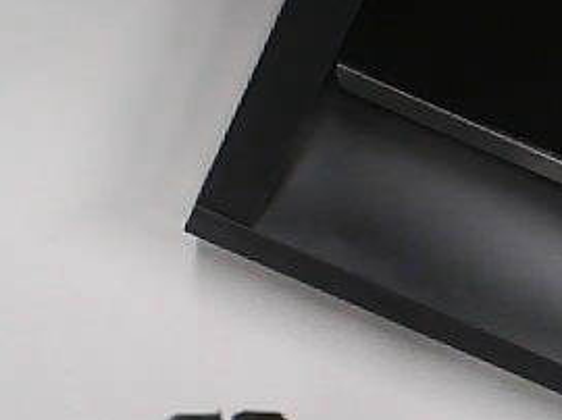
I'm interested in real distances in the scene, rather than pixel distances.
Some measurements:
[request] distance from point column 219, row 165 to point column 338, row 71? Use a full sentence.
[reply] The estimated distance from point column 338, row 71 to point column 219, row 165 is 87 millimetres.
[request] Estimate how far from the lens point column 157, row 410 is. Use a full sentence.
[reply] The range from the camera to point column 157, row 410 is 718 millimetres.
[request] Depth estimate for point column 461, row 119, please. Use a full sentence.
[reply] From the lens, point column 461, row 119 is about 592 millimetres away.
[request] Distance of point column 490, row 90 from the lens? Use a full sentence.
[reply] Along the camera's viewing axis, point column 490, row 90 is 588 millimetres out.
[request] how far point column 525, row 7 from point column 157, row 410
Use a full sentence.
[reply] From point column 525, row 7 to point column 157, row 410 it is 365 millimetres.
[request] From where this photo was taken, how far away is point column 338, row 71? Use a full sentence.
[reply] The distance from the camera to point column 338, row 71 is 578 millimetres.
